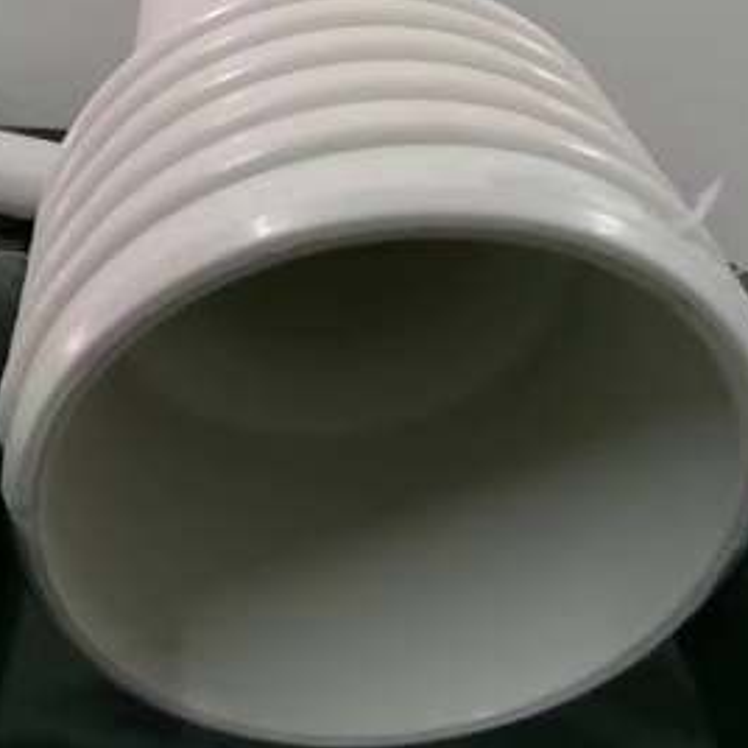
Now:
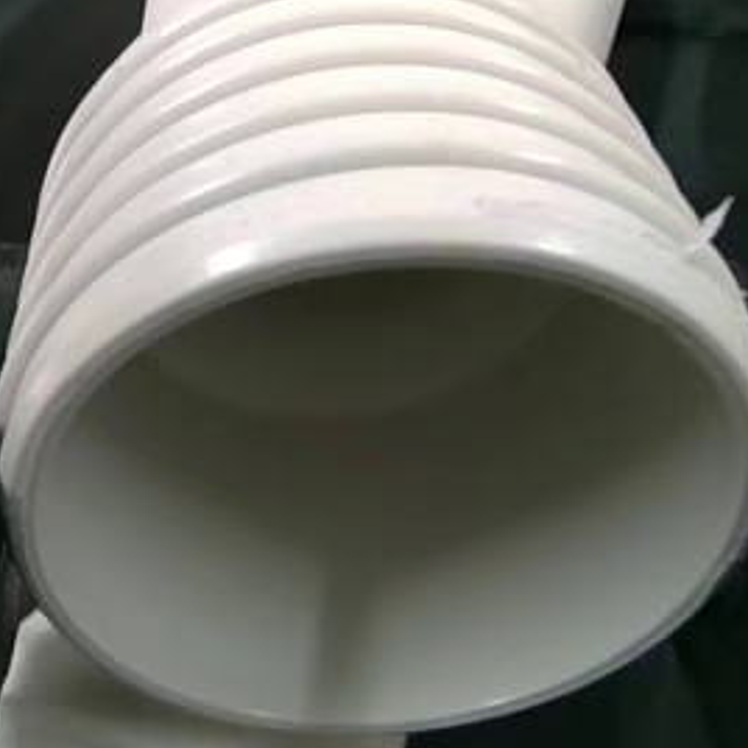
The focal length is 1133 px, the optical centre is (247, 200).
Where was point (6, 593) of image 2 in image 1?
on the gripper
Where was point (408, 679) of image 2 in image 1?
moved
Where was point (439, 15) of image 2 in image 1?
on the gripper
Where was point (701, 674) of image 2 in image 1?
on the gripper
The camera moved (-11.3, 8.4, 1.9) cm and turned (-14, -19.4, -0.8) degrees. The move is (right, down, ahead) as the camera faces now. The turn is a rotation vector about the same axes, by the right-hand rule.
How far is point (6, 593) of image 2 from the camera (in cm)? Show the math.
In image 1: it moves with the camera, so can't triangulate
Depth by eye ~ 7.0 cm
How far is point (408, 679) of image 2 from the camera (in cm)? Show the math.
In image 1: it moved, so can't triangulate
Depth by eye ~ 7.6 cm
